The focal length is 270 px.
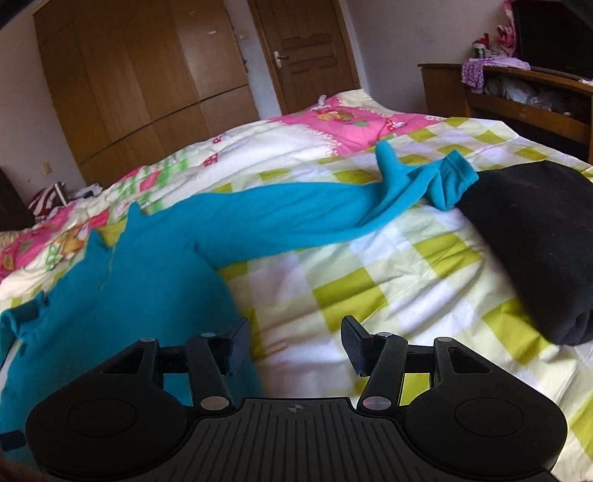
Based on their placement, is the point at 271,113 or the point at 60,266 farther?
the point at 271,113

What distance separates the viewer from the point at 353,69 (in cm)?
239.9

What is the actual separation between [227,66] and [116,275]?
2.04 metres

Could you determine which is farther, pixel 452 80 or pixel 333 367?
pixel 452 80

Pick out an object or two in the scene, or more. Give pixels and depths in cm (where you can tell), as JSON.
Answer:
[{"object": "quilt", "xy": [370, 281], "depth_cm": 23.6}, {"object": "wooden cabinet", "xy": [519, 99]}, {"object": "crumpled cuff", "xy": [450, 182], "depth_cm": 29.6}, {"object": "black folded garment", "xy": [537, 244]}]

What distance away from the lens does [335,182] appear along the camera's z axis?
403 mm

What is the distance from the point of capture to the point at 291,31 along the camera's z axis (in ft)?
6.73

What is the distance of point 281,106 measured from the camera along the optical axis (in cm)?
248.5

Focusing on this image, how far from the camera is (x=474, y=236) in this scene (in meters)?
0.24

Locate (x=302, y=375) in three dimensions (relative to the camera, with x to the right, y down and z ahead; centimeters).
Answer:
(0.3, 8.6, 18.5)

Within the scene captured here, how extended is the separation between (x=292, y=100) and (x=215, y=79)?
93.9 cm

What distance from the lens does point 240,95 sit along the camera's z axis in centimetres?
190.1

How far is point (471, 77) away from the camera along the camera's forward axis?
2.359 ft

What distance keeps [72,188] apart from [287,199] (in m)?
2.33

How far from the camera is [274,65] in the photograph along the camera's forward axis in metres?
2.23

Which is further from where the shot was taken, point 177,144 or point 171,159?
point 177,144

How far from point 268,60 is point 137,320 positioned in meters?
2.74

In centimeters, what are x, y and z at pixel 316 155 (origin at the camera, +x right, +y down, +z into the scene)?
(3.8, -19.7, 52.3)
